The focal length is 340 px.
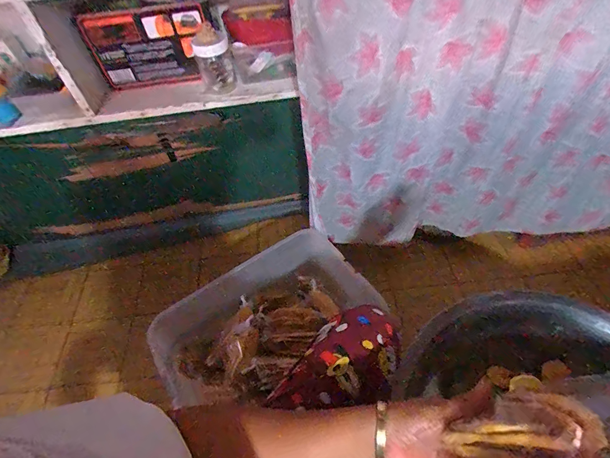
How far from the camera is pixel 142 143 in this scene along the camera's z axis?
966 millimetres

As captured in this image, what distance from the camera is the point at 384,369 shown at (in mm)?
476

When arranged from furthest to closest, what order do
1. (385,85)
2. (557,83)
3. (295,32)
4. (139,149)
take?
(139,149)
(557,83)
(385,85)
(295,32)

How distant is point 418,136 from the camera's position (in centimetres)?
80.6

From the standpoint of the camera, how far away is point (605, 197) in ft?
3.333

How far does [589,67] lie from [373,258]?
29.48 inches

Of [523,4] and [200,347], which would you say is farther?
[200,347]

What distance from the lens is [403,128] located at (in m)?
0.789

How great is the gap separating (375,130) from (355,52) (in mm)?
188

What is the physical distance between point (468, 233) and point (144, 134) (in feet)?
3.476

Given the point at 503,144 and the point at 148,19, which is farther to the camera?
the point at 503,144

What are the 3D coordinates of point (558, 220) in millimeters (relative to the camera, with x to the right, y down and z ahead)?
(817, -26, 1085)

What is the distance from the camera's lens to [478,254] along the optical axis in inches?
47.34

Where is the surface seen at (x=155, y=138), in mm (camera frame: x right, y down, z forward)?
(-430, -260, 970)

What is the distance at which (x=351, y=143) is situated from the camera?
2.572 ft

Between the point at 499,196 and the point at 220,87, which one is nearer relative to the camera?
the point at 220,87

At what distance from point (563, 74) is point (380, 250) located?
2.197 ft

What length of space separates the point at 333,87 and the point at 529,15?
382 millimetres

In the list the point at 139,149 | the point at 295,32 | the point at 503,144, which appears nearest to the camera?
the point at 295,32

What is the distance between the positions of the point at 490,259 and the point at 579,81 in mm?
631

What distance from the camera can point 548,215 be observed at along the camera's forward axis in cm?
108.0

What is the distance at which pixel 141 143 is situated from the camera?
37.83 inches

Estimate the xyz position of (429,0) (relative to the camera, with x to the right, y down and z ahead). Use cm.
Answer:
(22.2, -40.7, 59.8)
